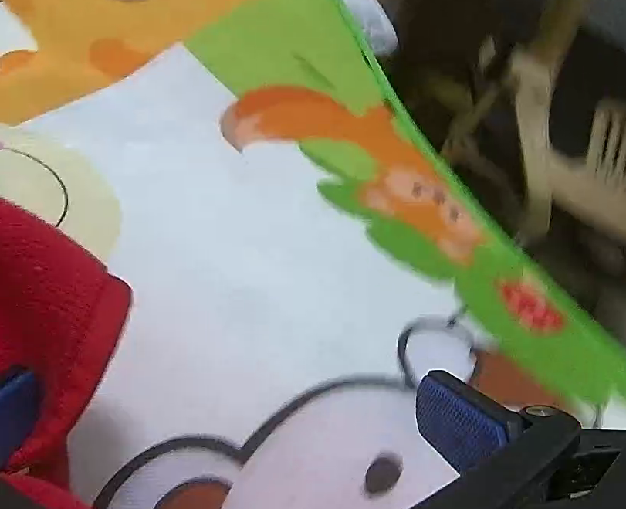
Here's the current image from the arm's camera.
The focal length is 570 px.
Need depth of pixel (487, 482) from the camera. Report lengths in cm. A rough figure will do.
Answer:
7
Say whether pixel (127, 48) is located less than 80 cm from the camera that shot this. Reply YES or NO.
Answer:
YES.
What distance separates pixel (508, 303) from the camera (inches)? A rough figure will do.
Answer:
15
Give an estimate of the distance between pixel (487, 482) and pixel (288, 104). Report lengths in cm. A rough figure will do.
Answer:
42
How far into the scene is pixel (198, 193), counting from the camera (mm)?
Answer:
329
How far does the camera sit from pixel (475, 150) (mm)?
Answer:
889
